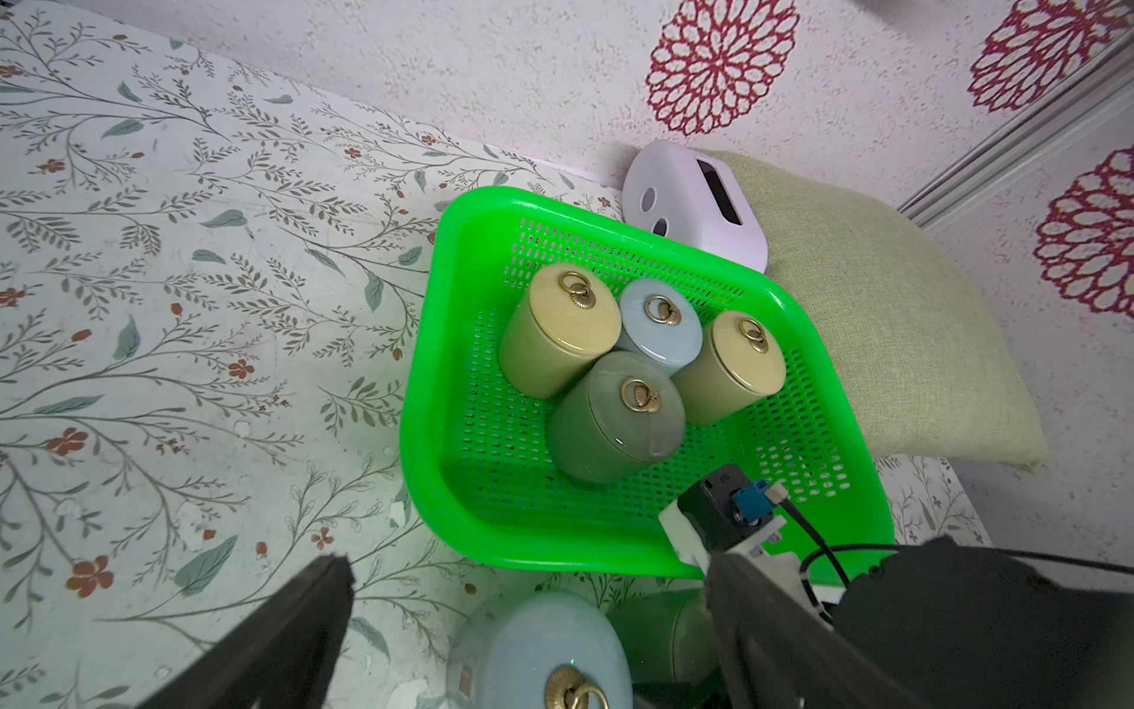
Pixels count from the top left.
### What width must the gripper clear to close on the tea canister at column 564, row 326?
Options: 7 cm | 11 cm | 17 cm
7 cm

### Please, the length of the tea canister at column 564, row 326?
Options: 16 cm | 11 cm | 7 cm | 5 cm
11 cm

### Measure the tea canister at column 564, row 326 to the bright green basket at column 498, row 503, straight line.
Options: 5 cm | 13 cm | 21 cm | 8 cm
13 cm

